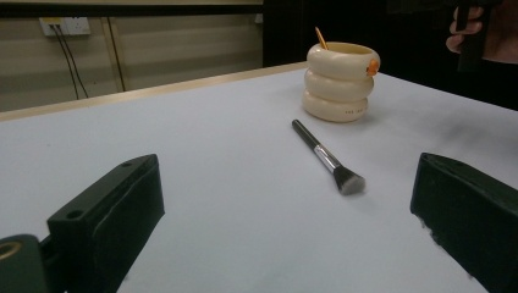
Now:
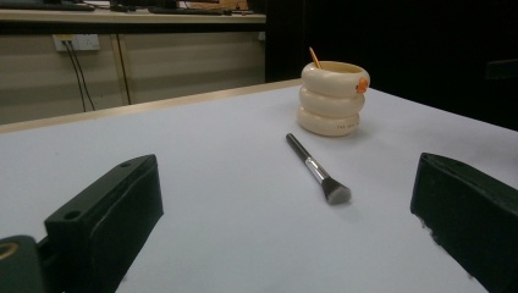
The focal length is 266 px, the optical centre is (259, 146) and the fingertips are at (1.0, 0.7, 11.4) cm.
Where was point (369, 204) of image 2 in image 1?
[383, 193]
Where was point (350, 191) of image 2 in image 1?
[364, 180]
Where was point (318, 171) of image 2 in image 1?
[328, 160]
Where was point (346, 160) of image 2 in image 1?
[356, 147]
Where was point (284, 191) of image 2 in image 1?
[293, 181]
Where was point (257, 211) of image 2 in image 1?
[266, 204]
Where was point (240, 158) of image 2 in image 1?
[244, 147]
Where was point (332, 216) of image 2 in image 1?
[345, 207]
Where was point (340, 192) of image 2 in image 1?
[354, 182]
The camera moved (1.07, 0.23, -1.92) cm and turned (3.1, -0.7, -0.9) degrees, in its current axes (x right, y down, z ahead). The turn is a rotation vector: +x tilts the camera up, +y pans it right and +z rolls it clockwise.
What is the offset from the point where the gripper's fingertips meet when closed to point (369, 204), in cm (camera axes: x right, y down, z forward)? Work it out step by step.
In image 1: (383, 193)
Lens distortion: small
Corrected for the turn = (383, 193) rotated by (-3.1, 0.7, 0.9) degrees = (388, 210)
Shift in x = 388 - 369 = 19 px
Pixels from centre = 388 - 259 = 129 px
Depth = (focal length * move right - pixels from centre * move ahead) / shift = (266 * 1.07 - 129 * (-1.92)) / 19 = (284.62 - (-247.68)) / 19 = 532.3 / 19 = 28.0 cm
Right of the camera = (x - centre x) * depth / focal length = (369 - 259) * 28.0 / 266 = 11.6 cm
Down from the camera = (y - centre y) * depth / focal length = (204 - 146) * 28.0 / 266 = 6.1 cm
Offset = (right, down, depth) - fingertips = (11.6, 6.1, 28.0) - (1.0, 0.7, 11.4) = (10.6, 5.4, 16.6) cm
Would the fingertips close on that exact spot? no
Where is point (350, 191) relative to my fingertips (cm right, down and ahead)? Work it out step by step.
In image 1: (364, 180)
Lens distortion: small
Corrected for the turn = (364, 180) rotated by (-3.1, 0.7, 0.9) degrees = (368, 197)
Shift in x = 368 - 350 = 18 px
Pixels from centre = 368 - 259 = 109 px
Depth = (focal length * move right - pixels from centre * move ahead) / shift = (266 * 1.07 - 109 * (-1.92)) / 18 = (284.62 - (-209.28)) / 18 = 493.9 / 18 = 27.4 cm
Right of the camera = (x - centre x) * depth / focal length = (350 - 259) * 27.4 / 266 = 9.4 cm
Down from the camera = (y - centre y) * depth / focal length = (191 - 146) * 27.4 / 266 = 4.6 cm
Offset = (right, down, depth) - fingertips = (9.4, 4.6, 27.4) - (1.0, 0.7, 11.4) = (8.4, 3.9, 16.0) cm
Would the fingertips close on that exact spot? no
